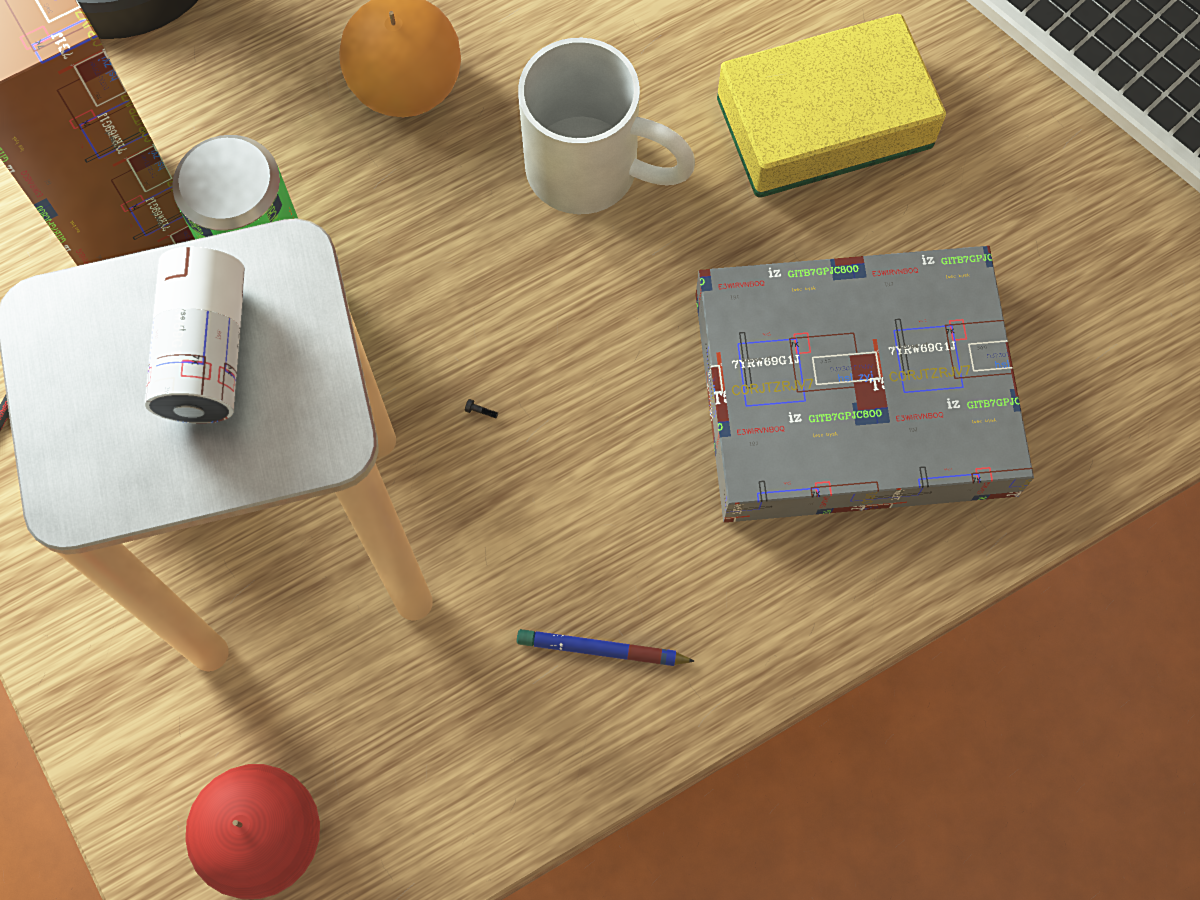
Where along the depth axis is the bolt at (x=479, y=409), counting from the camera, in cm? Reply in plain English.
Roughly 87.5 centimeters from the viewpoint.
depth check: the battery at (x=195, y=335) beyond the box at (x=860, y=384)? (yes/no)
no
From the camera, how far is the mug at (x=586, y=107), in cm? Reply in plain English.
I'd say 92.8 centimeters.
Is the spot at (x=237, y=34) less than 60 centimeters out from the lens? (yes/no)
no
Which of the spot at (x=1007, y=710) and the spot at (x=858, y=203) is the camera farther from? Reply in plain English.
Looks like the spot at (x=1007, y=710).
